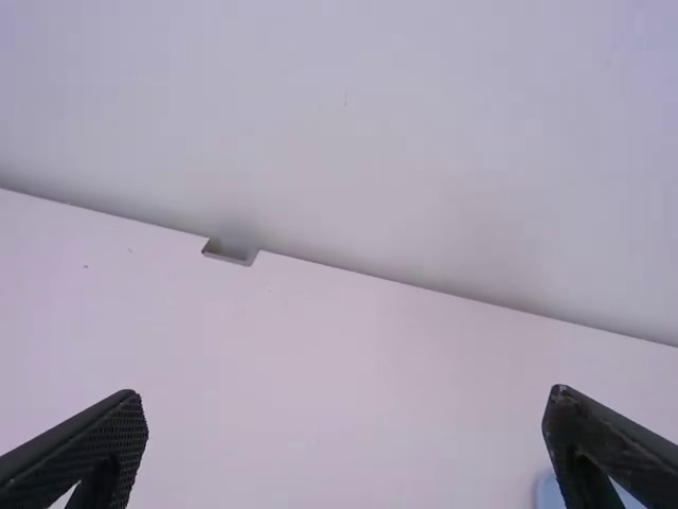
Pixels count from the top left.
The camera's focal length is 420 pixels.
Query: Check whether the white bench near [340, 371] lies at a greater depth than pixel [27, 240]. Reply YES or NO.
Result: NO
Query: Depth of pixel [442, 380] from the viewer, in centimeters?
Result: Close to 41.3 centimeters.
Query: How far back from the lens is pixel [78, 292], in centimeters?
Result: The depth is 44.2 centimeters.
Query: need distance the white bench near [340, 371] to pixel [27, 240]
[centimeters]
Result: Best guess: 40.1 centimeters.
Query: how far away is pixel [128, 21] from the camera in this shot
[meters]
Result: I'd estimate 0.387 meters.
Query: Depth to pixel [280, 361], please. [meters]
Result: I'd say 0.409 meters.
